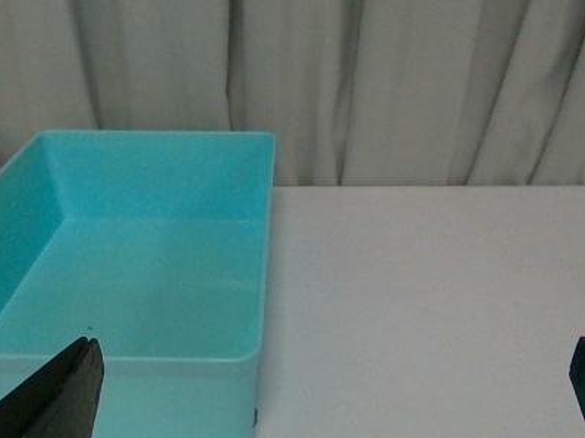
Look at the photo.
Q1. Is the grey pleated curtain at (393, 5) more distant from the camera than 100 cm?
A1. nope

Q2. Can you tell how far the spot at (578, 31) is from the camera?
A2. about 59.6 cm

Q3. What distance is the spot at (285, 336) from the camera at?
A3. about 47.5 cm

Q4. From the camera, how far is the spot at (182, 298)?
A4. about 50.5 cm

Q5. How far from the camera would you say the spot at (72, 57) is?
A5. about 56.8 cm

